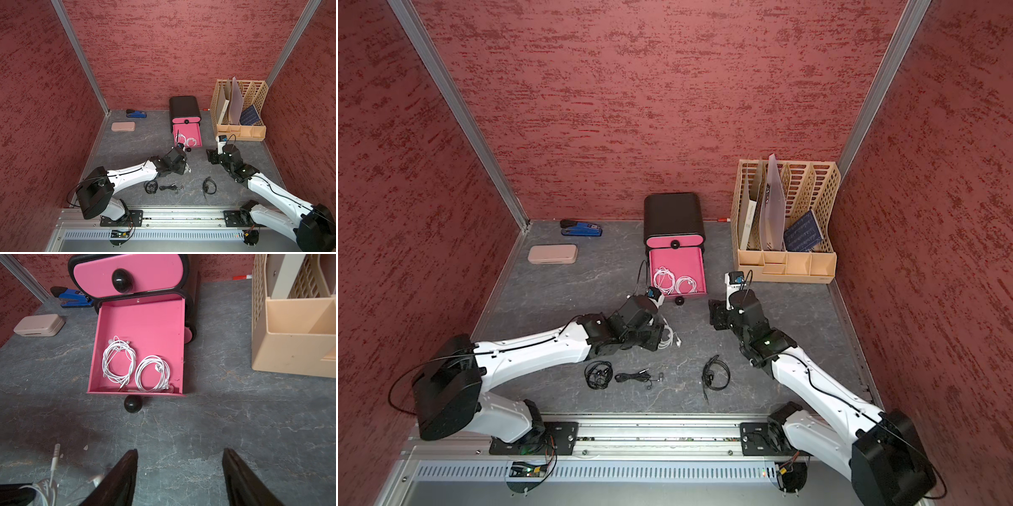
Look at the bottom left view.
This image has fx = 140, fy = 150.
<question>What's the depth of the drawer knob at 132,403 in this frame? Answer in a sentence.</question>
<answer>Relative to the camera, the drawer knob at 132,403 sits at a depth of 23.4cm.</answer>
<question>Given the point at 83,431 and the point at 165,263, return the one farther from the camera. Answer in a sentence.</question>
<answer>From the camera's viewpoint, the farther of the point at 83,431 and the point at 165,263 is the point at 83,431.</answer>
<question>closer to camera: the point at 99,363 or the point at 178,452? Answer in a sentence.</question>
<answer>The nearer to the camera, of the point at 99,363 and the point at 178,452, is the point at 178,452.</answer>
